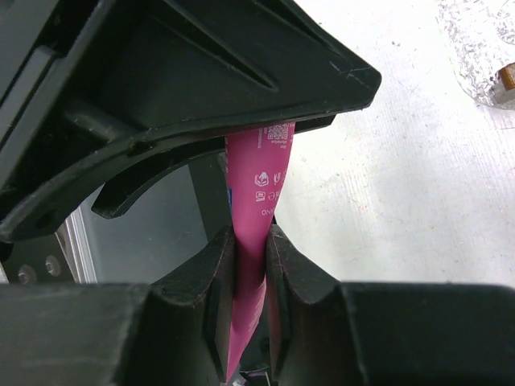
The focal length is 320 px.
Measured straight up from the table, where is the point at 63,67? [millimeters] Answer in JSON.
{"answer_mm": 357}

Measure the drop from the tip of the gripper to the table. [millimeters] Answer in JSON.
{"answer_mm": 277}

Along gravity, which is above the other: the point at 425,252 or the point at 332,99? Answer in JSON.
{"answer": "point at 332,99"}

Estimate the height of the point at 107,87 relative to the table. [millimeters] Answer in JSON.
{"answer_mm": 342}

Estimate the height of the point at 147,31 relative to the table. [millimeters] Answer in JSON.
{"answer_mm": 333}

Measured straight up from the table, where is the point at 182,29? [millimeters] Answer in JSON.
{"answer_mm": 329}

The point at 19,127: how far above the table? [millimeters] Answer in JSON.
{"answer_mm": 365}

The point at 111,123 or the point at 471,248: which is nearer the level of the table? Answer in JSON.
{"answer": "point at 471,248"}

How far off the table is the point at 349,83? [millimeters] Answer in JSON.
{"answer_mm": 294}

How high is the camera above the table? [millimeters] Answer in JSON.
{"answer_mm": 399}

